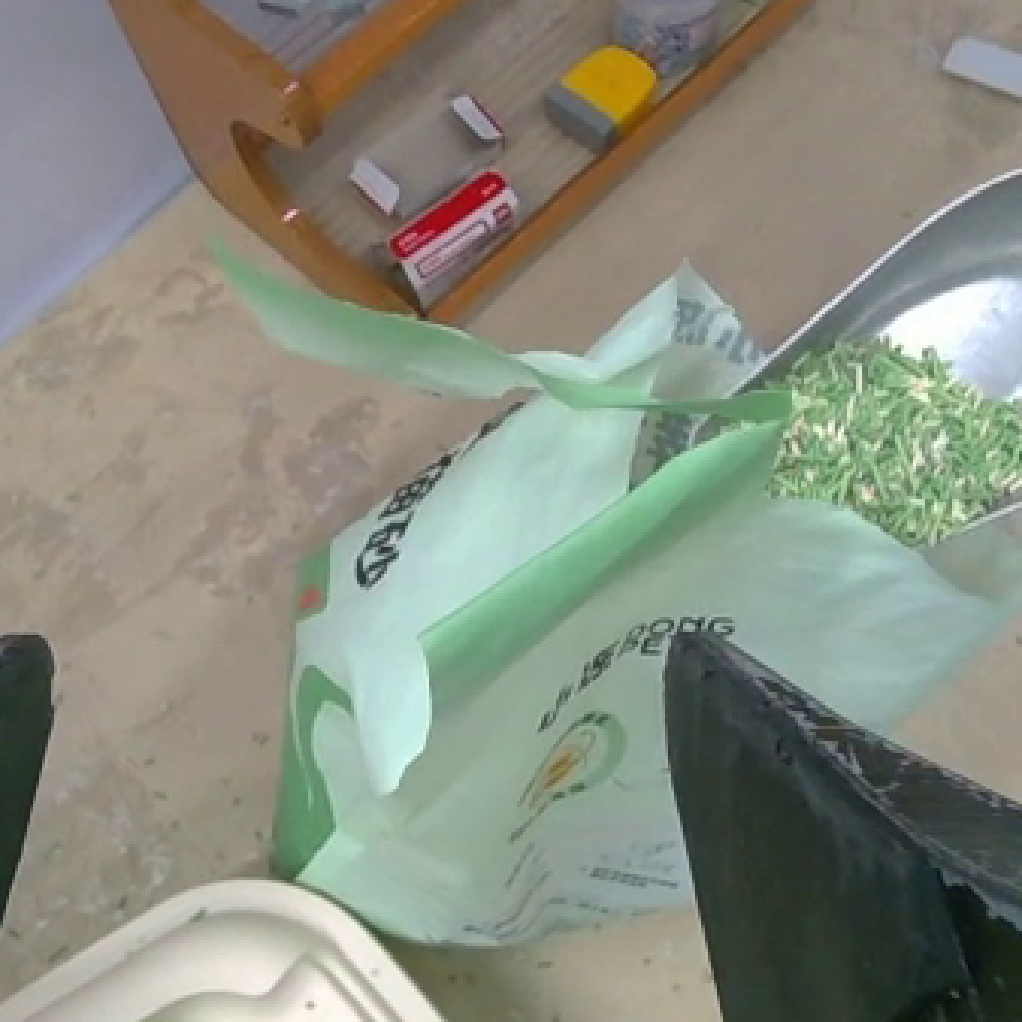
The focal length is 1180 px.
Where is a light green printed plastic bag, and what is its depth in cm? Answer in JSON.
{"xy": [476, 796], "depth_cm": 30.2}
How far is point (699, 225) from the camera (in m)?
0.614
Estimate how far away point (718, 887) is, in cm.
12.4
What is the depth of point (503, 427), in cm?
37.2
